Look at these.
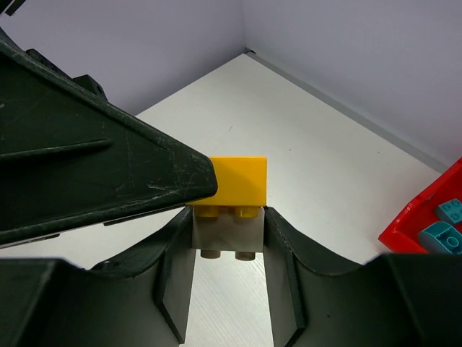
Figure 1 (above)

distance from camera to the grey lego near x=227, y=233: 12.1 cm
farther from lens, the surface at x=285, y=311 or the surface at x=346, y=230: the surface at x=346, y=230
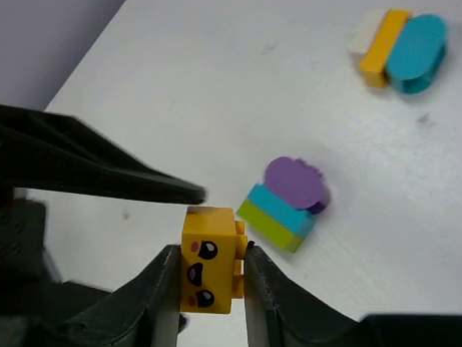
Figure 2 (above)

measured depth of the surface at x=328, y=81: 42.6 cm
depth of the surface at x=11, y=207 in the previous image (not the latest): 8.3 cm
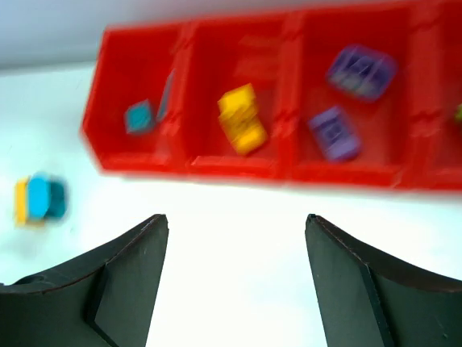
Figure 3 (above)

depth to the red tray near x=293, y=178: 33.2 cm
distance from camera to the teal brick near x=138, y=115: 42.5 cm
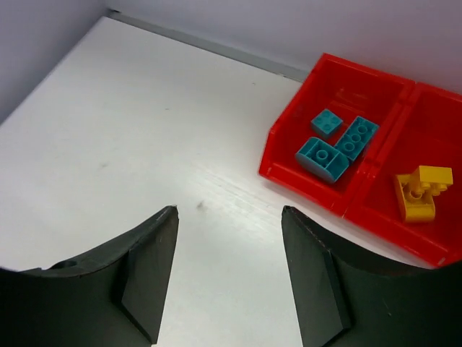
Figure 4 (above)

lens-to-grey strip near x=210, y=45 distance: 55.2 cm
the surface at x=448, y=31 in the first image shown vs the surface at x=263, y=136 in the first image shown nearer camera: the surface at x=448, y=31 in the first image shown
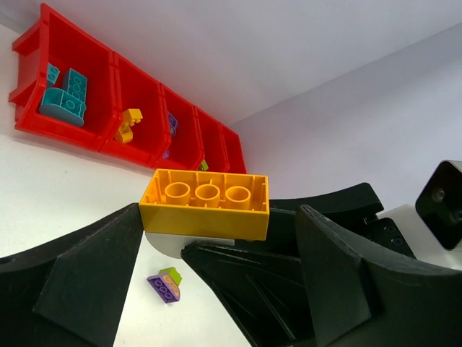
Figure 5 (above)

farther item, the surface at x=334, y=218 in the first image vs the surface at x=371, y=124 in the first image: the surface at x=371, y=124 in the first image
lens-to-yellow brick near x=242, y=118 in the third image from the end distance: 36.1 cm
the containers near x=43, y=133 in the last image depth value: 38.1 cm
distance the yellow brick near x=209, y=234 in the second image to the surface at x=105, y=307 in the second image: 5.5 cm
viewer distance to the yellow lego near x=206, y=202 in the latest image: 13.4 cm
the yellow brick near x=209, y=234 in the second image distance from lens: 13.4 cm
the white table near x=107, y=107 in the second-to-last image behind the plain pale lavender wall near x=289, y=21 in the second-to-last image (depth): 11.3 cm
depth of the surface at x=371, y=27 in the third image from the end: 32.7 cm
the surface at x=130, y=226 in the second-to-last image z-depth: 42.2 cm
